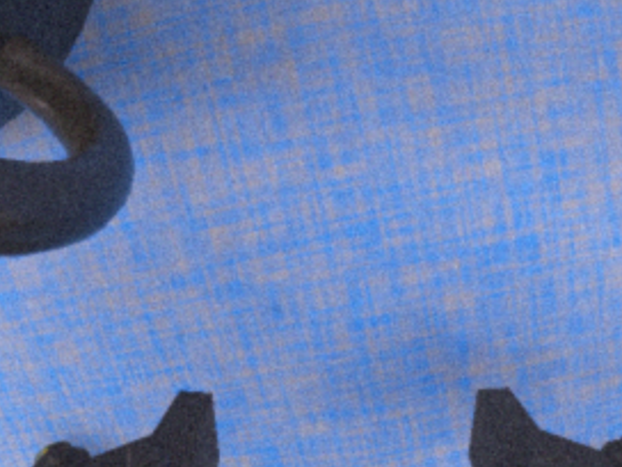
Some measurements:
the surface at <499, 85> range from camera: 11.3 cm
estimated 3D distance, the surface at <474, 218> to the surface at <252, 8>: 6.1 cm
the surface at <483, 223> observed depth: 12.0 cm
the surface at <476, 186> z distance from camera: 11.8 cm
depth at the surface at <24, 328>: 12.9 cm
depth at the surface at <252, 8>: 11.1 cm
